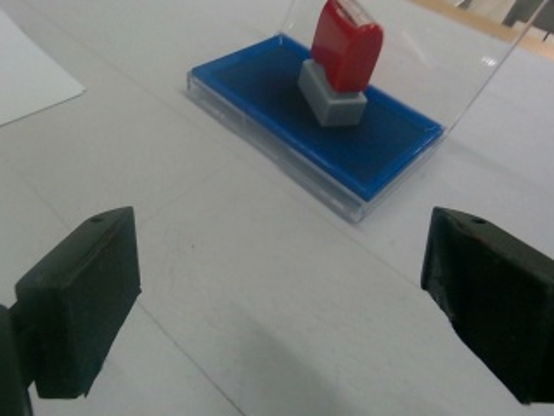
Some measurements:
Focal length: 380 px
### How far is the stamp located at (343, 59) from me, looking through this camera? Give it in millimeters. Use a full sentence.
From the lens, the stamp located at (343, 59) is about 189 millimetres away.

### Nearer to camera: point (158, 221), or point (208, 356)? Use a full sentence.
Of point (158, 221) and point (208, 356), the shallower in depth is point (208, 356).

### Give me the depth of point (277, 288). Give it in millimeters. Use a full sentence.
From the lens, point (277, 288) is about 164 millimetres away.

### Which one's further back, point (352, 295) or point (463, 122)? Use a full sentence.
Depth comparison of point (352, 295) and point (463, 122): the farther is point (463, 122).

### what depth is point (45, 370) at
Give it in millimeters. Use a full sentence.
The depth of point (45, 370) is 64 millimetres.

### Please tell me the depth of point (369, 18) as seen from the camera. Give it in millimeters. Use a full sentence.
The range from the camera to point (369, 18) is 183 millimetres.

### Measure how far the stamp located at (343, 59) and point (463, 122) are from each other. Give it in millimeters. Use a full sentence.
Taking depth into account, the stamp located at (343, 59) and point (463, 122) are 124 millimetres apart.

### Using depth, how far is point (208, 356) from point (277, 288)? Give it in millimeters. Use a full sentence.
Measured in 3D, the distance from point (208, 356) to point (277, 288) is 41 millimetres.

